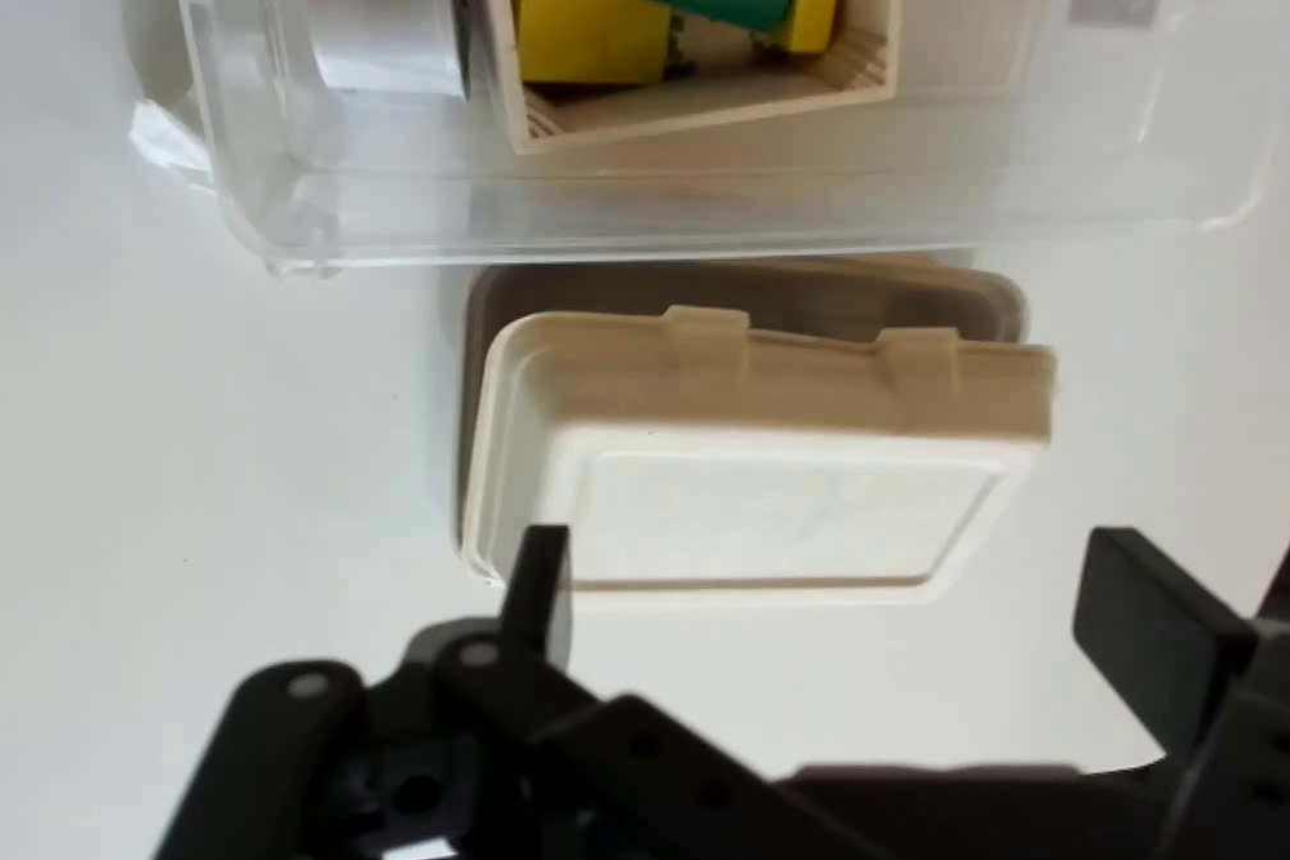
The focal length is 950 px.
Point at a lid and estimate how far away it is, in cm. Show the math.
Location: (767, 466)
Edges: (473, 440), (1016, 485)
Apparent size = √((1016 − 473)² + (485 − 440)²) = 545 px
Actual size ≈ 20.9 cm
Depth = focal length × actual size ÷ apparent size = 950 × 20.9 ÷ 545 = 36.4 cm
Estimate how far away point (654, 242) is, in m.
0.28
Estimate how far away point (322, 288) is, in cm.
38.1
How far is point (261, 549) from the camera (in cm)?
43.3
